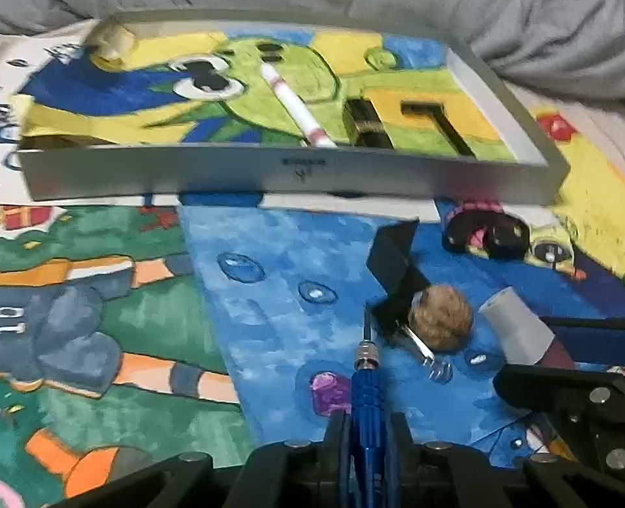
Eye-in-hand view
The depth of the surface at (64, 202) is 257 millimetres.
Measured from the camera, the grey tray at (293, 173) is 270 millimetres away.
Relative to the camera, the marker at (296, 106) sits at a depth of 333 millimetres.
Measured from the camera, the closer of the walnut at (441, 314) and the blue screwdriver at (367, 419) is the blue screwdriver.
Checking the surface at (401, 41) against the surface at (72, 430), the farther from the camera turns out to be the surface at (401, 41).
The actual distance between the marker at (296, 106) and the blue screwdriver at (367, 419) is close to 246 millimetres.
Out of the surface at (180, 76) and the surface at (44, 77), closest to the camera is the surface at (44, 77).
